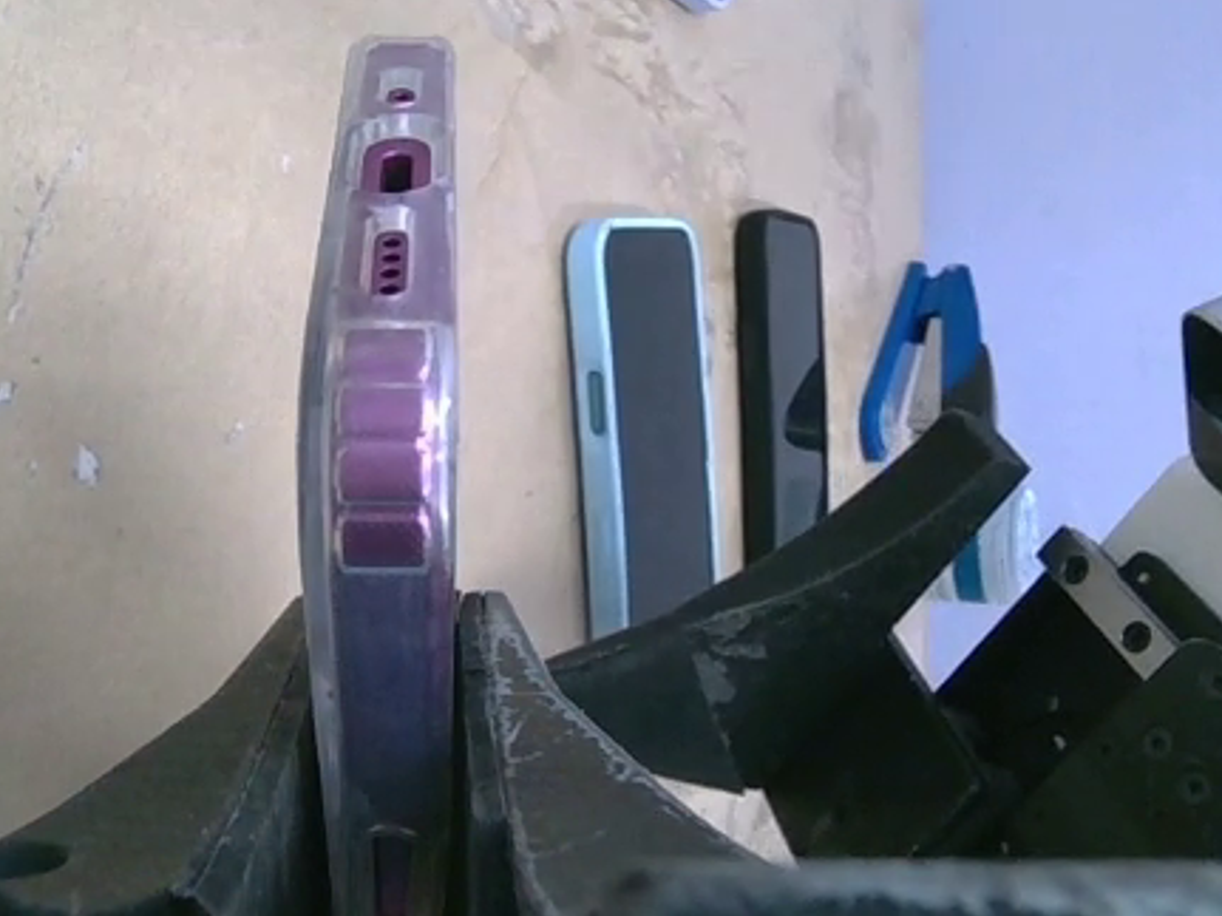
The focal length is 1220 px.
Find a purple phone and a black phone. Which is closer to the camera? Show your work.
Purple phone: at (375, 455), depth ≈ 8.6 cm
Black phone: at (783, 378), depth ≈ 48.3 cm
Comparison: 8.6 < 48.3
Closer to the camera: purple phone
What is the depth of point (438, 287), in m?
0.10
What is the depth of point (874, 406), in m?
0.63
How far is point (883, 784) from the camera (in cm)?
25.6
